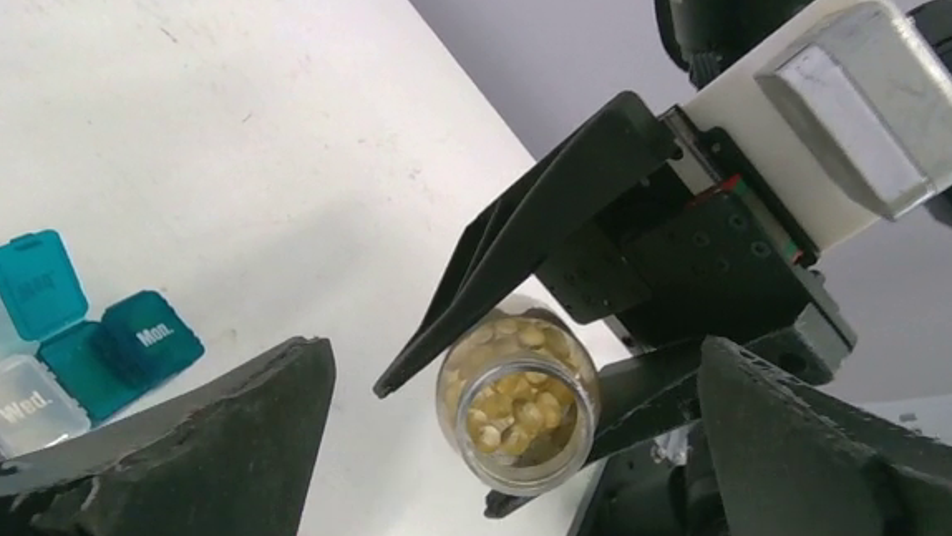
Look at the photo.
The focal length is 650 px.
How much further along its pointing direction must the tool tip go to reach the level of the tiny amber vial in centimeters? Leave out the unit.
0.5
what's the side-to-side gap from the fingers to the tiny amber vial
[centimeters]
right 0.1
